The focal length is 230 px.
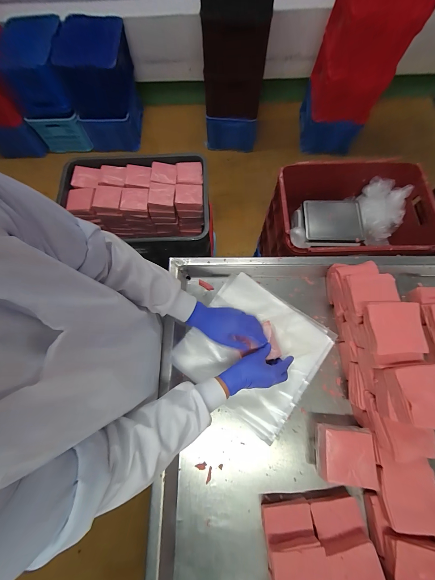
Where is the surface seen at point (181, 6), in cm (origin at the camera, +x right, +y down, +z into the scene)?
(-27.4, -215.8, 175.2)

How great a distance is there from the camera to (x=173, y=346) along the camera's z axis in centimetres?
54.1

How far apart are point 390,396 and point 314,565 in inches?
11.92

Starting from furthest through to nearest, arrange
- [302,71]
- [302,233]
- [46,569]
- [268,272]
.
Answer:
[302,71], [46,569], [302,233], [268,272]

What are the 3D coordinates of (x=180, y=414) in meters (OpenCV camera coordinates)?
(-0.061, 0.202, 0.374)

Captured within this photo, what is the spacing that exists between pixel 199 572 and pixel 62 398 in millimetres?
479

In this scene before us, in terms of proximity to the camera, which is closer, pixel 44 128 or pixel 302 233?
pixel 302 233

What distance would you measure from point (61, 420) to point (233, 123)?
2043 millimetres

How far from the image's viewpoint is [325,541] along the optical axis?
0.402 meters

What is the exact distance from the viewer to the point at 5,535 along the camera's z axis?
0.186 meters

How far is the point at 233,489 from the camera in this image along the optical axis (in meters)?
0.466

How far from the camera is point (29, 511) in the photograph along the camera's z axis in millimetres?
205

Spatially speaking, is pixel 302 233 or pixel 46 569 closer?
pixel 302 233

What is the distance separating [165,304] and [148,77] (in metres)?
2.603

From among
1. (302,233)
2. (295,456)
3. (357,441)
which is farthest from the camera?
(302,233)

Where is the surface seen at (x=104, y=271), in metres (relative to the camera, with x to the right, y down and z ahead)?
(-0.195, -0.032, 0.396)

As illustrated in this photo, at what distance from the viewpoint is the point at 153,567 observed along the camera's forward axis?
1.342ft

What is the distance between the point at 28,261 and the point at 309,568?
0.608 m

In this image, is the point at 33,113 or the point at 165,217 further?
the point at 33,113

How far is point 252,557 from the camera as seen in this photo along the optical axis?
0.433 meters

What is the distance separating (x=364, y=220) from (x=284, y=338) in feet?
2.200

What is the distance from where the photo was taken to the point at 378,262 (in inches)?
24.34

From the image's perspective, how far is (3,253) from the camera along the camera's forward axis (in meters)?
0.210
